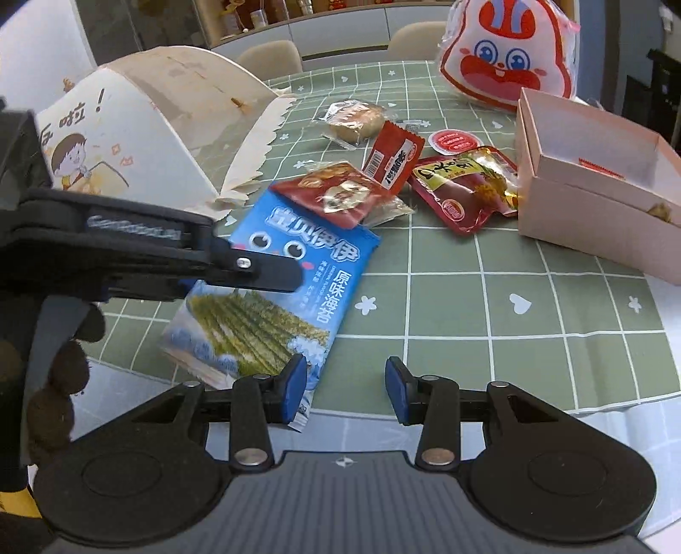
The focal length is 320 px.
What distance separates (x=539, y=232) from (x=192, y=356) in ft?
0.81

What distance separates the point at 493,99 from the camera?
36.9 centimetres

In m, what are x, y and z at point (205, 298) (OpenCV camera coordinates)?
(-0.080, 0.006, 0.170)

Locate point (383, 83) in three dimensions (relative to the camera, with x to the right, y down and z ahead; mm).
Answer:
(75, -402, 528)

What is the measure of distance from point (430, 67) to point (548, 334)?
1.958ft

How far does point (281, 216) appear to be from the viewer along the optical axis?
194mm

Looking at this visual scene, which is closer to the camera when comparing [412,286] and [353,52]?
[412,286]

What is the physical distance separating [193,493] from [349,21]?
57.78 inches

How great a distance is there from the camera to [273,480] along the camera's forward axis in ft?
0.16

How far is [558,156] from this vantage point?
282mm

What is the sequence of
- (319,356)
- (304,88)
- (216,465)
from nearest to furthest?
1. (216,465)
2. (319,356)
3. (304,88)

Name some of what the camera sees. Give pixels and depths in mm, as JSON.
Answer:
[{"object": "blue seaweed packet", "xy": [297, 298], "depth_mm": 179}, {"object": "pink box", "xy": [596, 187], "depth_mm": 153}, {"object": "paper bag", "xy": [149, 140], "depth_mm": 271}]

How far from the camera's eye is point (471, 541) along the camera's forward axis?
0.03 metres

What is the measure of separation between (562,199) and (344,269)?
157 millimetres

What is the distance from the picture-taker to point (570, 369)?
14.5 cm

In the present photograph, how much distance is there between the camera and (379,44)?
1.03m

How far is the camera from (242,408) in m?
0.08

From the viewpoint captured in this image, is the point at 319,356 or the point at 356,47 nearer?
the point at 319,356
